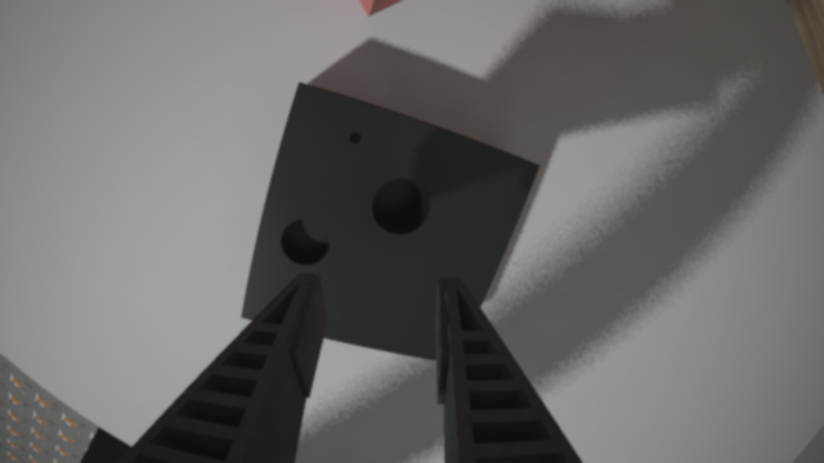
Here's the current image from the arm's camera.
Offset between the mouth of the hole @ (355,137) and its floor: 0.4 centimeters
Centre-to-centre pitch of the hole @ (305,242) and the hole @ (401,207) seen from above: 3.8 centimeters
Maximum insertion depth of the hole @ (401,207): 1.8 centimeters
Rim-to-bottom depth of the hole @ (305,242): 0.9 centimeters
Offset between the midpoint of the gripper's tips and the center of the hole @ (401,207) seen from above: 1.8 centimeters
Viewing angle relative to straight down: 21°
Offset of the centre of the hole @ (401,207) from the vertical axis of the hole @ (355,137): 3.0 centimeters
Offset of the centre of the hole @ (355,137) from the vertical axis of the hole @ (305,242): 4.2 centimeters
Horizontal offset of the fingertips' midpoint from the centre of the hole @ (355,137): 3.9 centimeters
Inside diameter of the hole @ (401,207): 2.1 centimeters
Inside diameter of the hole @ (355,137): 0.4 centimeters
